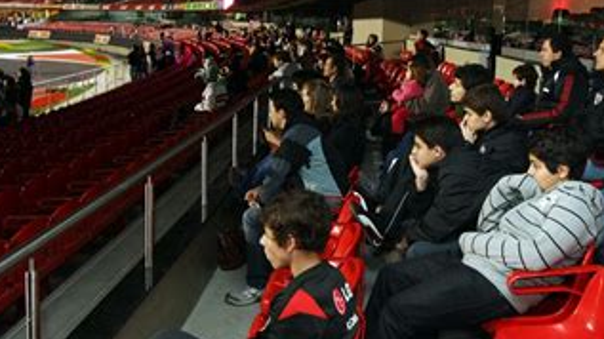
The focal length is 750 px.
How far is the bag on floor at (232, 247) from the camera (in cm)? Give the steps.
Opposite edges: (230, 228), (230, 270)
Actual size: about 25.1 cm
Size in the image = 270 - 228 = 42 px
Depth = focal length * actual size / size in the image = 750 * 25.1 / 42 = 448.2 cm
